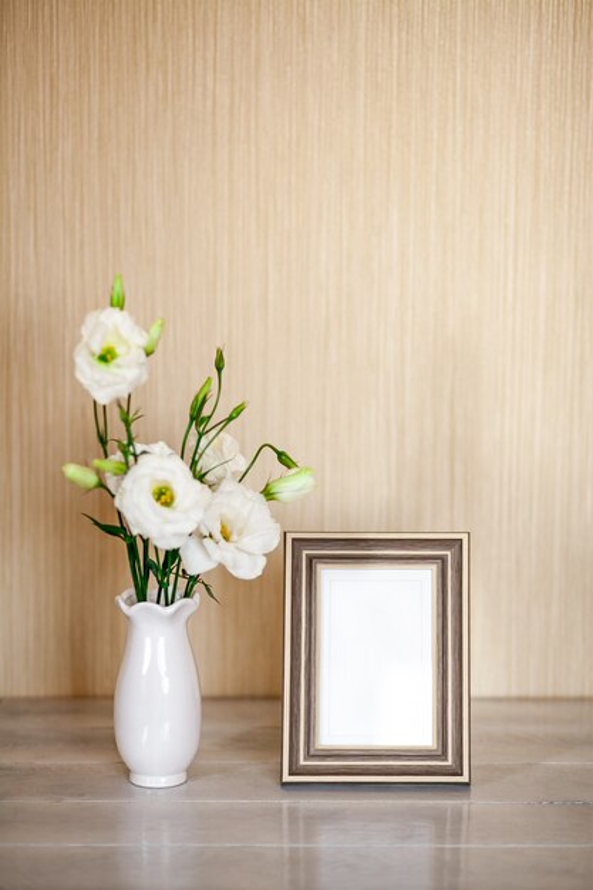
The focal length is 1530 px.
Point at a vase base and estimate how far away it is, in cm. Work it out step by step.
Position in the image: (158, 779)
Edges: (130, 779), (187, 779)
Apparent size = 187 - 130 = 57 px
Real size ≈ 4.6 cm
Distance from the camera = focal length * real size / apparent size = 1530 * 4.6 / 57 = 123.5 cm
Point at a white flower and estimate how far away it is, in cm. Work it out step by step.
Position in the image: (162, 498)
Edges: (151, 447), (175, 548)
Apparent size = sqrt((175 - 151)^2 + (548 - 447)^2) = 104 px
Real size ≈ 7.9 cm
Distance from the camera = focal length * real size / apparent size = 1530 * 7.9 / 104 = 116.2 cm
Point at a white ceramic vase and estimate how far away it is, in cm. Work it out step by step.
Position in the image: (157, 693)
Edges: (152, 594), (158, 786)
Apparent size = sqrt((158 - 152)^2 + (786 - 594)^2) = 192 px
Real size ≈ 15.5 cm
Distance from the camera = focal length * real size / apparent size = 1530 * 15.5 / 192 = 123.5 cm
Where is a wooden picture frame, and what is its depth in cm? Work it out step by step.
Position in the image: (376, 657)
Edges: (376, 535), (376, 779)
Apparent size = 779 - 535 = 244 px
Real size ≈ 20.3 cm
Distance from the camera = focal length * real size / apparent size = 1530 * 20.3 / 244 = 127.3 cm
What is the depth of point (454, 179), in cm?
144.9
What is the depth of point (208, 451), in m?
1.26
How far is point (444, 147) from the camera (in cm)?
144.6
